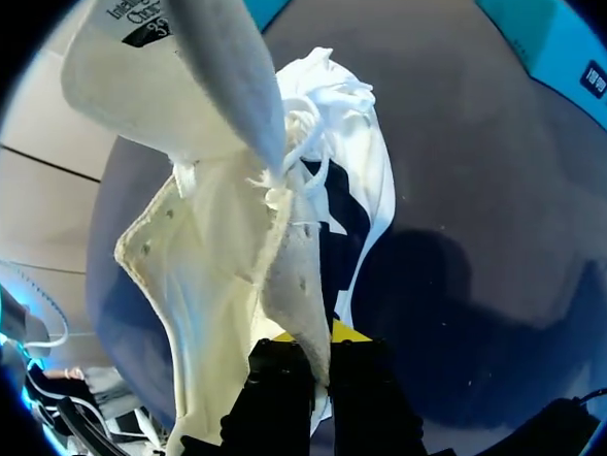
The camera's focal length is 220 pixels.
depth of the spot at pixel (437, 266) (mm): 125
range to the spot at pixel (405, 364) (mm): 118
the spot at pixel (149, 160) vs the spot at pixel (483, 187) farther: spot at pixel (149, 160)
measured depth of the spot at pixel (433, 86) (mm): 145
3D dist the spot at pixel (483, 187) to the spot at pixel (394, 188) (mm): 73
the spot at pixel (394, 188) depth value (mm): 144
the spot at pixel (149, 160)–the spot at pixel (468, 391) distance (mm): 505
